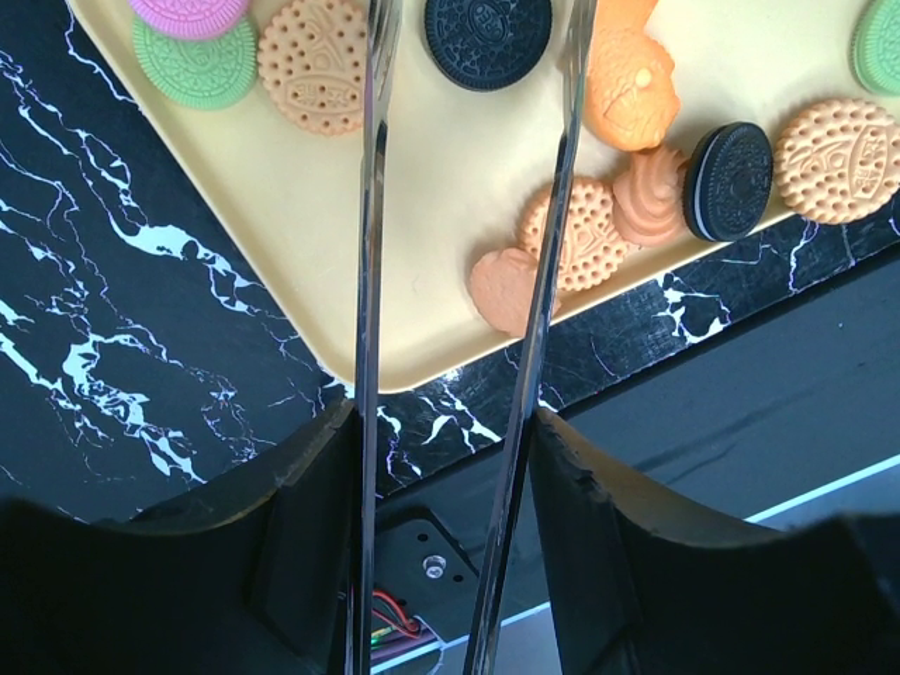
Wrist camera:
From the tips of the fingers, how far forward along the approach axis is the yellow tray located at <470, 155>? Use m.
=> Roughly 0.124 m.
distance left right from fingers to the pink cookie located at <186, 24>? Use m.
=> Estimate: 0.089 m to the left.
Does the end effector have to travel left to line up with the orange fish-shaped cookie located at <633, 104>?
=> no
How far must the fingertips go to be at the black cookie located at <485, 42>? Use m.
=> Looks like 0.138 m.
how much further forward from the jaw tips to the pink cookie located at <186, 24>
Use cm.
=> About 12.0 cm, forward only.
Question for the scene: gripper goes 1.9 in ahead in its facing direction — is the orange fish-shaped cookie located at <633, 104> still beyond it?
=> yes
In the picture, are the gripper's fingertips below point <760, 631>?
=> No.
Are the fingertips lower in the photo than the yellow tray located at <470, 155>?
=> Yes.
